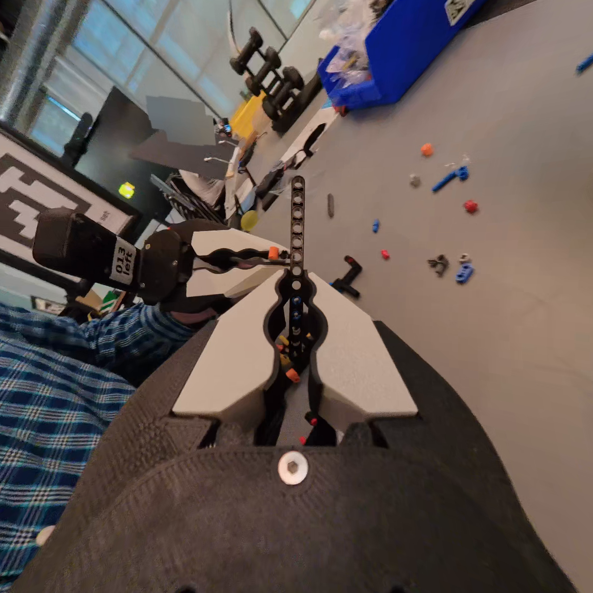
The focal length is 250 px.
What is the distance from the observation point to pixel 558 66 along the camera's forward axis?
22.3 centimetres

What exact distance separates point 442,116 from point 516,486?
14.70 inches

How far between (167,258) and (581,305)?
30.2 centimetres

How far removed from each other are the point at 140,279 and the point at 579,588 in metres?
0.330

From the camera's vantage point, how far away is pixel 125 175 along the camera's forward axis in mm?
3057

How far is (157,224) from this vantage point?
3.911 m

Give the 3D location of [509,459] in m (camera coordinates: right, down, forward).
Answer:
(0.109, 0.083, 0.127)

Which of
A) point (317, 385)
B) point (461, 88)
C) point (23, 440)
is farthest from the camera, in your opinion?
point (461, 88)

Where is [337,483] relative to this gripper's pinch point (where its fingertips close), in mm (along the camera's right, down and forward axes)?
(7, 50, -105)

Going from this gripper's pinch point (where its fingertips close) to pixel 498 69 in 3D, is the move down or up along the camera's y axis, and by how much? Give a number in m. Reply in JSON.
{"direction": "up", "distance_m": 0.237}

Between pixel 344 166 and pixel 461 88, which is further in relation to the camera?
pixel 344 166

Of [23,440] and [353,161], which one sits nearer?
[23,440]

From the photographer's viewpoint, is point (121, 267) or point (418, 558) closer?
point (418, 558)

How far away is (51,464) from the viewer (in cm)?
18.1

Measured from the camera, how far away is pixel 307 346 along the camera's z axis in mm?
254

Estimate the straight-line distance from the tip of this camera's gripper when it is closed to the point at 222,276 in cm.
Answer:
9.3

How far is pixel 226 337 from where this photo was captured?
87 millimetres

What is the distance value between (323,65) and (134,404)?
68.0 cm

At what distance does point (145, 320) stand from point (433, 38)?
60.1 cm

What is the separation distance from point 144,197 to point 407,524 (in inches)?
156.73

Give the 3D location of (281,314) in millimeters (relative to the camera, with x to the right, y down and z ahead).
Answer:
(-6, 8, 106)

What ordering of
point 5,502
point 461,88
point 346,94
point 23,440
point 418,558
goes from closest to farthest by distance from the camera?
point 418,558, point 5,502, point 23,440, point 461,88, point 346,94

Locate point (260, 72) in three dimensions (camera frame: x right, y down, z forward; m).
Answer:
(-0.139, -0.858, 0.951)

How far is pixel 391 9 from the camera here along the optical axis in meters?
0.335

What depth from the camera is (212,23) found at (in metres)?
3.539

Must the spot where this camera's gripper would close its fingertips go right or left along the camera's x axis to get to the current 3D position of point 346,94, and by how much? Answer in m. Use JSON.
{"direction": "right", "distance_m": 0.095}

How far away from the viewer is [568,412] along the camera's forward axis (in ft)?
0.396
